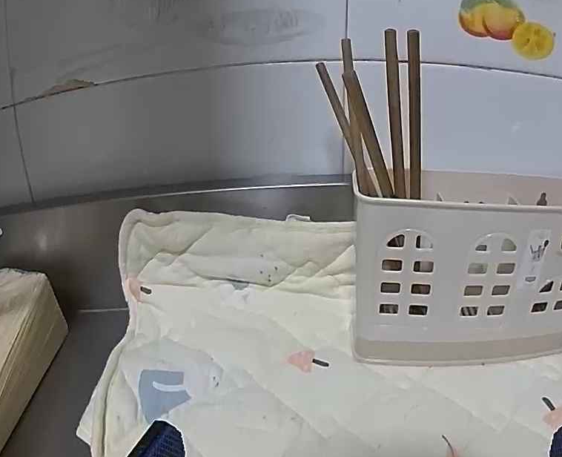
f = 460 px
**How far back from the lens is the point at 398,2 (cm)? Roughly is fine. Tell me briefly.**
The depth is 36 cm.

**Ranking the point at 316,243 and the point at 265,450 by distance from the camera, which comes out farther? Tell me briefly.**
The point at 316,243 is farther.

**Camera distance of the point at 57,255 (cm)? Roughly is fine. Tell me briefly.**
Roughly 44 cm from the viewpoint.

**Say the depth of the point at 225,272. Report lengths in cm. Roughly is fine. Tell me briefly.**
About 41 cm.

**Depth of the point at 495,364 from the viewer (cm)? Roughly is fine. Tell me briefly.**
Approximately 33 cm.

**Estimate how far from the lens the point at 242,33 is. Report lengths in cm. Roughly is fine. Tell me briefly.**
It's about 37 cm away.

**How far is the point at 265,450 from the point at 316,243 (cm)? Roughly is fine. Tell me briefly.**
~18 cm

